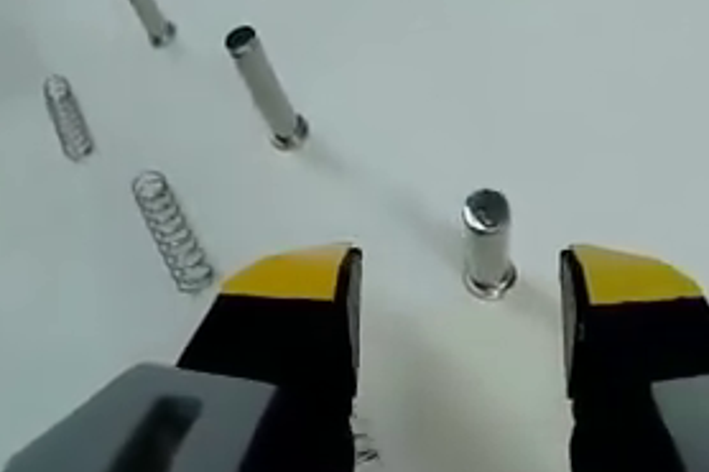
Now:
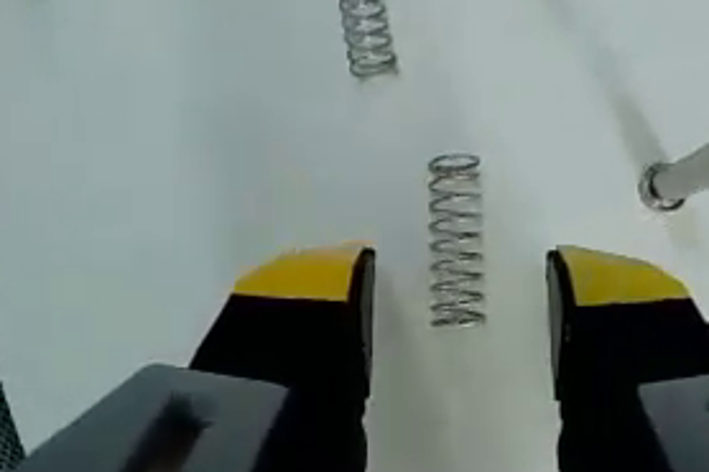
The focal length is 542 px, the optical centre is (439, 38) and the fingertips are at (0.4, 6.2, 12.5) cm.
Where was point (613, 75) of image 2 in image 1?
[410, 206]
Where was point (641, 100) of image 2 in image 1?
[440, 216]
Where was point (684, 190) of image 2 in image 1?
[500, 268]
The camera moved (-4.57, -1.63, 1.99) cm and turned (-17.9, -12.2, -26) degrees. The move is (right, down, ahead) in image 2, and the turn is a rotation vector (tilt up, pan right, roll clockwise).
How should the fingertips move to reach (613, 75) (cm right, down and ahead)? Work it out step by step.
Match in image 1: (410, 206)
Lens distortion: too large to triangulate
Depth ~ 18.5 cm
Right of the camera ~ 6.2 cm
Down from the camera ~ 1.3 cm
Offset = (right, down, depth) - fingertips = (6.2, 1.3, 18.5) - (0.4, 6.2, 12.5) = (5.8, -4.9, 6.0) cm
Would closing now pinch that exact spot? no
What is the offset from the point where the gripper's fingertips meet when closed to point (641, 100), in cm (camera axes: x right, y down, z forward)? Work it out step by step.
Match in image 1: (440, 216)
Lens distortion: too large to triangulate
Depth ~ 18.1 cm
Right of the camera ~ 7.1 cm
Down from the camera ~ 2.2 cm
Offset = (right, down, depth) - fingertips = (7.1, 2.2, 18.1) - (0.4, 6.2, 12.5) = (6.7, -4.0, 5.6) cm
Would closing now pinch that exact spot? no
